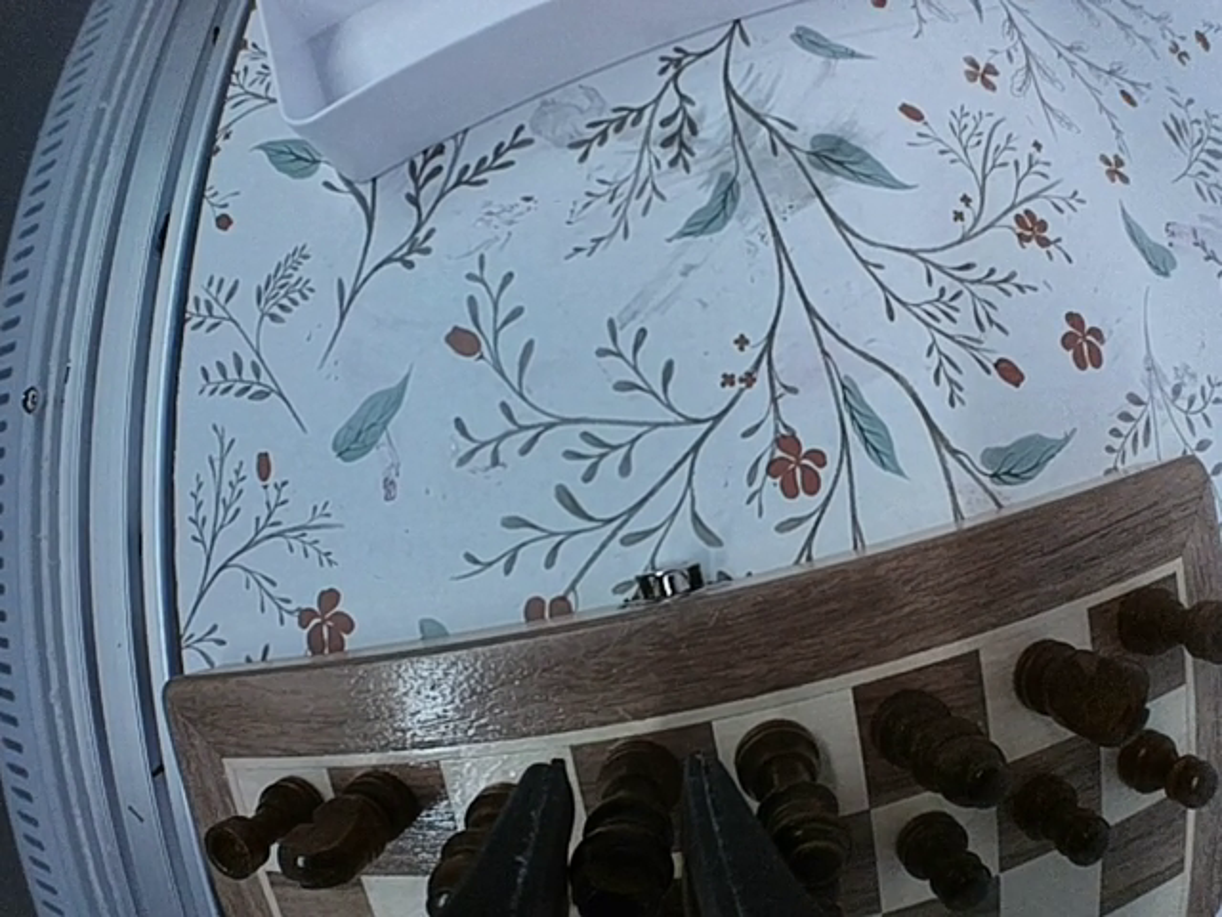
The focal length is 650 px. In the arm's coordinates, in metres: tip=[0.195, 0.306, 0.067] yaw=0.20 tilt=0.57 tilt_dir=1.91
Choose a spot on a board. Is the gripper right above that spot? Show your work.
Board: pixel (812, 648)
Spot straight below the gripper: (622, 787)
Gap right in the picture ≈ 0.037 m
Gap up in the picture ≈ 0.015 m
Picture right, in the arm's axes = (cos(yaw), sin(yaw)) = (cos(0.20), sin(0.20)) = (0.980, 0.199)
Picture up, in the arm's axes = (-sin(yaw), cos(yaw)) = (-0.199, 0.980)
Move = gap right × picture right + gap up × picture up = 0.037 × (0.980, 0.199) + 0.015 × (-0.199, 0.980) = (0.033, 0.022) m
Goal = tip + move = (0.195, 0.306) + (0.033, 0.022) = (0.228, 0.328) m
Length of the move = √(0.033² + 0.022²) = 0.040 m
Lined up (within 0.02 m)? 0.040 ≥ 0.02, so no
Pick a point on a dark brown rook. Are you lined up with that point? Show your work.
Dark brown rook: pixel (325, 851)
Spot straight below the gripper: (622, 787)
Gap right in the picture ≈ -0.056 m
Gap up in the picture ≈ -0.019 m
Picture right, in the arm's axes = (cos(yaw), sin(yaw)) = (cos(0.20), sin(0.20)) = (0.980, 0.199)
Picture up, in the arm's axes = (-sin(yaw), cos(yaw)) = (-0.199, 0.980)
Move = gap right × picture right + gap up × picture up = -0.056 × (0.980, 0.199) + (-0.019) × (-0.199, 0.980) = (-0.051, -0.030) m
Goal = tip + move = (0.195, 0.306) + (-0.051, -0.030) = (0.144, 0.276) m
Length of the move = √((-0.051)² + (-0.030)²) = 0.059 m
Lined up (within 0.02 m)? 0.059 ≥ 0.02, so no
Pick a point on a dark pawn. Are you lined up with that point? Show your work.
Dark pawn: pixel (239, 841)
Spot straight below the gripper: (622, 787)
Gap right in the picture ≈ -0.082 m
Gap up in the picture ≈ -0.025 m
Picture right, in the arm's axes = (cos(yaw), sin(yaw)) = (cos(0.20), sin(0.20)) = (0.980, 0.199)
Picture up, in the arm's axes = (-sin(yaw), cos(yaw)) = (-0.199, 0.980)
Move = gap right × picture right + gap up × picture up = -0.082 × (0.980, 0.199) + (-0.025) × (-0.199, 0.980) = (-0.075, -0.041) m
Goal = tip + move = (0.195, 0.306) + (-0.075, -0.041) = (0.120, 0.265) m
Length of the move = √((-0.075)² + (-0.041)²) = 0.085 m
Lined up (within 0.02 m)? 0.085 ≥ 0.02, so no
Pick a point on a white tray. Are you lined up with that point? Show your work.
White tray: pixel (440, 67)
Spot straight below the gripper: (622, 787)
Gap right in the picture ≈ -0.046 m
Gap up in the picture ≈ 0.159 m
Picture right, in the arm's axes = (cos(yaw), sin(yaw)) = (cos(0.20), sin(0.20)) = (0.980, 0.199)
Picture up, in the arm's axes = (-sin(yaw), cos(yaw)) = (-0.199, 0.980)
Move = gap right × picture right + gap up × picture up = -0.046 × (0.980, 0.199) + 0.159 × (-0.199, 0.980) = (-0.077, 0.147) m
Goal = tip + move = (0.195, 0.306) + (-0.077, 0.147) = (0.118, 0.453) m
Length of the move = √((-0.077)² + 0.147²) = 0.166 m
Lined up (within 0.02 m)? 0.166 ≥ 0.02, so no
